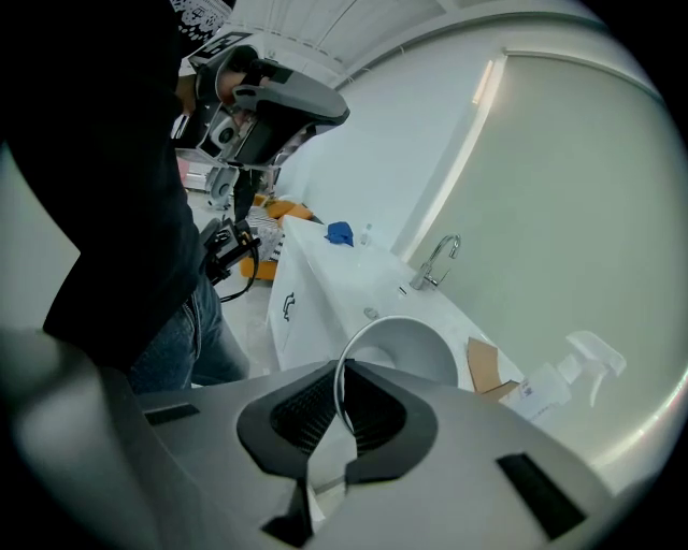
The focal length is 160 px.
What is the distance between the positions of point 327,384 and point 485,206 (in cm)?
91.9

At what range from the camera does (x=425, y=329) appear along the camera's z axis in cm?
11.1

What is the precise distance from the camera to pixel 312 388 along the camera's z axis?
7.2 centimetres

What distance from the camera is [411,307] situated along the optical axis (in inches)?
21.12

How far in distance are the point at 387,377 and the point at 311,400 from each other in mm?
42

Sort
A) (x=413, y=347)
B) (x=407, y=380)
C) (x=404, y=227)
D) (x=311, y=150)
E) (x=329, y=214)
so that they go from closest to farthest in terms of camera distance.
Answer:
(x=407, y=380), (x=413, y=347), (x=404, y=227), (x=329, y=214), (x=311, y=150)

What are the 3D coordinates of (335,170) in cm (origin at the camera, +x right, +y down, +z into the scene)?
(-9.0, -111.1, 142.6)

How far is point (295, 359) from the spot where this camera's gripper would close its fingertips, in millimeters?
555

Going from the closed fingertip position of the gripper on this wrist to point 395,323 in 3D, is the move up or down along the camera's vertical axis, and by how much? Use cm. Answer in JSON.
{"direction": "up", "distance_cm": 2.1}

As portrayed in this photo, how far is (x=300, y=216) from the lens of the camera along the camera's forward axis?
5.379 ft

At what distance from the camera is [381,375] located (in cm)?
8.0

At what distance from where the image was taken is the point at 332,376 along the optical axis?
0.303ft

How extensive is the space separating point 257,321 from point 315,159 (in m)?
2.226

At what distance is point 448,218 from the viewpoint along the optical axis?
0.725m

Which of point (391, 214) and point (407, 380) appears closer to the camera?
point (407, 380)

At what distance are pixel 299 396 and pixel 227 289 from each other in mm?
1456

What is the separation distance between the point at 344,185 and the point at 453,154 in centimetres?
88.9

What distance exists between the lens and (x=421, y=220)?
2.617 feet

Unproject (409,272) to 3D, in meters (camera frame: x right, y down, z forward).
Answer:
(0.295, -0.039, 0.709)

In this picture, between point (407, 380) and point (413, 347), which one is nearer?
point (407, 380)

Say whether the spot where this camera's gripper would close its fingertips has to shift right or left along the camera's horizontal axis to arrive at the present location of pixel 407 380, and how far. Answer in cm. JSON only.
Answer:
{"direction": "right", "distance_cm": 3.9}

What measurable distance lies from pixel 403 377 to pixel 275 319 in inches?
34.36

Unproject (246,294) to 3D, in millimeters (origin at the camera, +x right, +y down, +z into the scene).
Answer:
(-820, 118, 1218)

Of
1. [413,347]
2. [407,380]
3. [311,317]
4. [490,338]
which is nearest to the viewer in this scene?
[407,380]

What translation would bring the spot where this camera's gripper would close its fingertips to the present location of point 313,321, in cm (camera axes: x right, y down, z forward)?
(-8.5, 6.7, 34.9)

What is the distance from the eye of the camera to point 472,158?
59.2 centimetres

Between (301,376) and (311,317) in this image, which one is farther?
(311,317)
